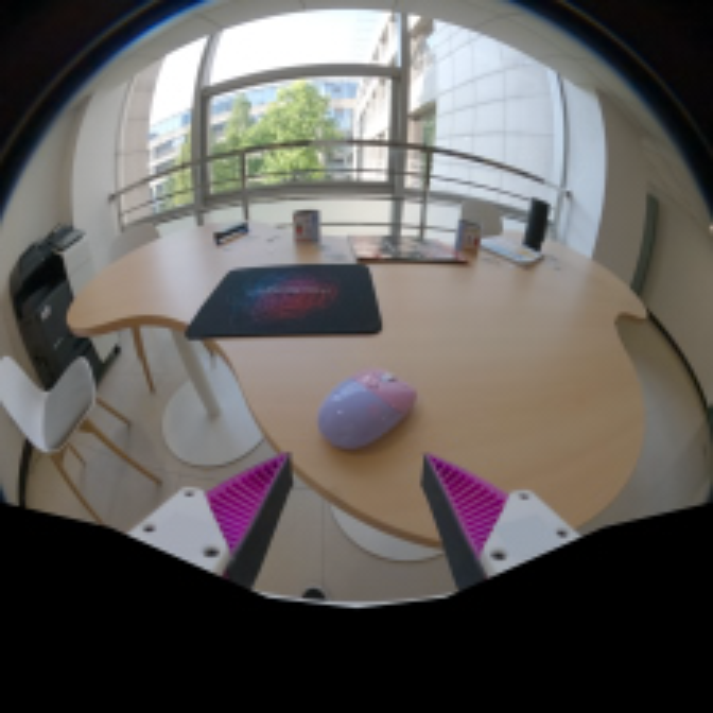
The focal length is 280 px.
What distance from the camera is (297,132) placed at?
4.645 ft

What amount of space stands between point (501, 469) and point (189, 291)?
0.59 metres

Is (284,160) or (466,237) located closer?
(466,237)

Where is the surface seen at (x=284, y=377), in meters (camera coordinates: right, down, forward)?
(-0.081, 0.024, 0.307)

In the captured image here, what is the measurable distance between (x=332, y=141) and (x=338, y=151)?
0.298ft

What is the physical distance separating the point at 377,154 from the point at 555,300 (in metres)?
1.71

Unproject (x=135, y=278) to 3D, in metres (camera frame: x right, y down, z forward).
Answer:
(-0.624, -0.217, 0.569)

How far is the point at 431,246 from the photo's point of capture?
0.68 m

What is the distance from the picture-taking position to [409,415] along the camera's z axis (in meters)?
0.27

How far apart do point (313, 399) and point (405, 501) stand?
0.454 feet

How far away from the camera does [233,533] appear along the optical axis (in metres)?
0.07

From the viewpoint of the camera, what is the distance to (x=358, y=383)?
25.4cm

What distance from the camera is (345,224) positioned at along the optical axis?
1.87m

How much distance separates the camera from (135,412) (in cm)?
113.1

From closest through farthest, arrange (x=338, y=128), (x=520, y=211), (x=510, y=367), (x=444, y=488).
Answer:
(x=444, y=488) < (x=510, y=367) < (x=338, y=128) < (x=520, y=211)

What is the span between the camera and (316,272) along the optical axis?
52.5 cm

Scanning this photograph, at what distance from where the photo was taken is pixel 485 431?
0.836 feet

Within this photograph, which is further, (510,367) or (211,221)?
(211,221)

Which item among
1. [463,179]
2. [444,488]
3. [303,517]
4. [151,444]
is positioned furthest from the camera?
[463,179]

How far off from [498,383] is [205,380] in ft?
3.58

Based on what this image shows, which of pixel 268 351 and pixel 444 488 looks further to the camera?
pixel 268 351

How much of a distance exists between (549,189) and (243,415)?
291.6 centimetres

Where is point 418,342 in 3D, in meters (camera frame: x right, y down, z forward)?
(0.082, -0.018, 0.365)
